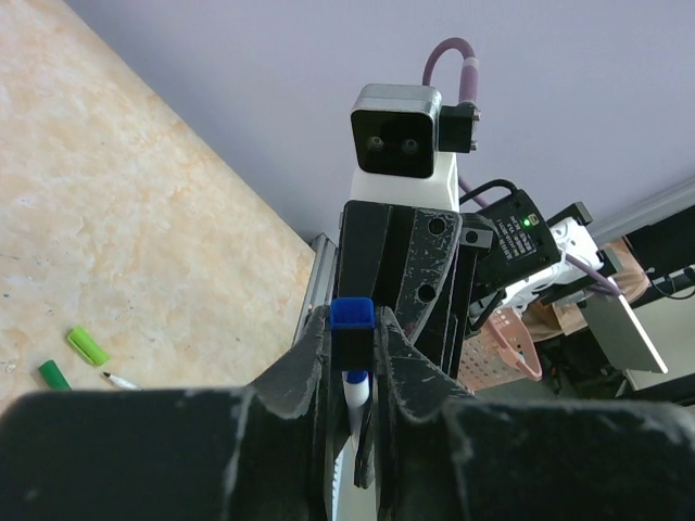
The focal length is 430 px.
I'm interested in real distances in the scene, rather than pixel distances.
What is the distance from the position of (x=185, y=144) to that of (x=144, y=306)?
29.4 cm

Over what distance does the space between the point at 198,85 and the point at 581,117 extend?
0.615 metres

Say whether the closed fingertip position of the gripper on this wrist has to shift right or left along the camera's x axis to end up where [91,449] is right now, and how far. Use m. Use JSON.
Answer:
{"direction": "left", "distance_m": 0.021}

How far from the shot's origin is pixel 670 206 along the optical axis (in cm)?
75.2

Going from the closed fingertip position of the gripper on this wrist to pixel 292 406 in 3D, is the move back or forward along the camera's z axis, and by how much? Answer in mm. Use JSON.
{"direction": "back", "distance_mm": 82}

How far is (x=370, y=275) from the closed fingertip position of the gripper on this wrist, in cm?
5.1

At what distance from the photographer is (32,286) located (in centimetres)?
37.6

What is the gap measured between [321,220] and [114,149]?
0.397 m

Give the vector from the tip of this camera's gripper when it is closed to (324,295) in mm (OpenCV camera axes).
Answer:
(-52, 42, 606)

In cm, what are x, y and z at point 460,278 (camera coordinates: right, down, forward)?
(5.6, 0.9, 22.2)

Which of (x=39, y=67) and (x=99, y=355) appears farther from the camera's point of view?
(x=39, y=67)

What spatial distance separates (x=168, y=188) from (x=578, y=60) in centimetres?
61.2

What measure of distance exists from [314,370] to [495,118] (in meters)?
0.682

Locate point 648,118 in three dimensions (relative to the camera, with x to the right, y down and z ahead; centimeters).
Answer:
(46.8, -22.5, 66.3)

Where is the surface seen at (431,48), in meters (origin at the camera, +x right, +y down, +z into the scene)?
(0.116, -0.314, 0.621)

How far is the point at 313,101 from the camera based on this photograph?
0.689 metres

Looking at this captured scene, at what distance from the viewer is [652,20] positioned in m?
0.576

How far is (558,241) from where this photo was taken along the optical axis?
44.2 centimetres

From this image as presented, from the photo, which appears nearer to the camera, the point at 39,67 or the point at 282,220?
the point at 39,67

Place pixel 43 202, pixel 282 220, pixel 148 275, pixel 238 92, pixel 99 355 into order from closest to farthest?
pixel 99 355
pixel 43 202
pixel 148 275
pixel 238 92
pixel 282 220

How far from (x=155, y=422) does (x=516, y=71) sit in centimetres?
71.5

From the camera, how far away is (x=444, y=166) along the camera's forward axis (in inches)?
8.64

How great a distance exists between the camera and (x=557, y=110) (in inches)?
26.06

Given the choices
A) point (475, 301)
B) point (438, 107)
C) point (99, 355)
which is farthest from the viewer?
point (99, 355)

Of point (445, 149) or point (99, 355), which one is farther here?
point (99, 355)

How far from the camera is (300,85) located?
0.673m

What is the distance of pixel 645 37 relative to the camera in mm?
590
